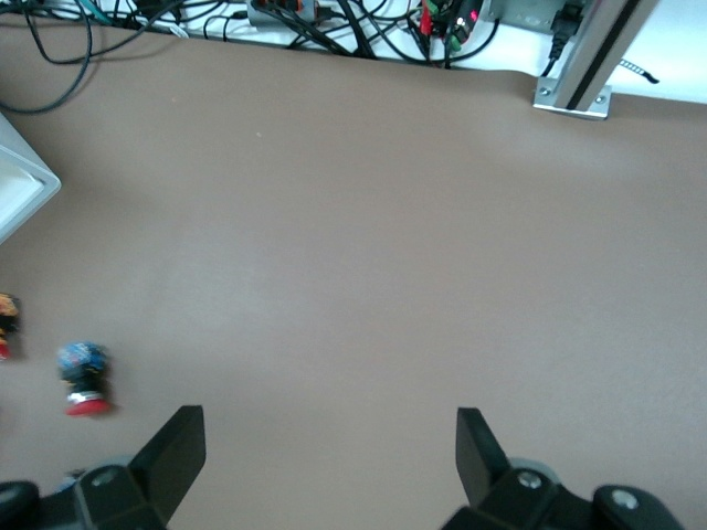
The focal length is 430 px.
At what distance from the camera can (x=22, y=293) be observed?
0.531 meters

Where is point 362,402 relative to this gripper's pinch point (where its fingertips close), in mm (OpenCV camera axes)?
(17, 76, 282)

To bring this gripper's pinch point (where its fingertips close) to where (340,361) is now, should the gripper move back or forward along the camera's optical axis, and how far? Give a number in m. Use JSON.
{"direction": "forward", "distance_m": 0.295}

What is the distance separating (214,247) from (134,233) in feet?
0.364

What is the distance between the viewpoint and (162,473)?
0.118m

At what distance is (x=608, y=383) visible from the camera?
0.420 meters

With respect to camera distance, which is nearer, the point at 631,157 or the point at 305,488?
the point at 305,488

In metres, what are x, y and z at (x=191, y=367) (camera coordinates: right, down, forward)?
(-0.186, 0.110, 0.480)

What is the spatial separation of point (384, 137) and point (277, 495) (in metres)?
0.415

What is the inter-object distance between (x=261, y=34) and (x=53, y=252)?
39.5cm

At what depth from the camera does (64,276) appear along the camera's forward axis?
52.9 cm

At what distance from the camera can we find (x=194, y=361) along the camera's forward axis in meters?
0.481

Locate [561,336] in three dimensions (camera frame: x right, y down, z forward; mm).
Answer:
(209, 68, 436)

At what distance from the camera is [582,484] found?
402mm

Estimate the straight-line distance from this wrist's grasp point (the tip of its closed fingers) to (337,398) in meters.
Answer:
0.296

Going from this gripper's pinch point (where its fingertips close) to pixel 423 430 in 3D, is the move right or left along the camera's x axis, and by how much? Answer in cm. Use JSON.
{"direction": "right", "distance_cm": 7.8}

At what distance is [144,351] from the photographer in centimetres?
49.1

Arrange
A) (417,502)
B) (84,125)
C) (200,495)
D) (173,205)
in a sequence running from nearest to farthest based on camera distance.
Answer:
(417,502), (200,495), (173,205), (84,125)

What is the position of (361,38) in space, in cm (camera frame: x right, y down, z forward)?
(0.6, -30.1, 55.2)

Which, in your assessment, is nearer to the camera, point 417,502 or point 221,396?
point 417,502

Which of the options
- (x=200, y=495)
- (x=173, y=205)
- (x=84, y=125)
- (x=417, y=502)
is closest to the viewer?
(x=417, y=502)

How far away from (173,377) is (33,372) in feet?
0.591

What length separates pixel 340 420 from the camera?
44.5cm

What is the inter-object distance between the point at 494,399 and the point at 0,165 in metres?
0.613

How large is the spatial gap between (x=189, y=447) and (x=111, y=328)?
0.437 metres

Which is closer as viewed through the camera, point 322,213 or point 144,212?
point 322,213

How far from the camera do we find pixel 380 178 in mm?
504
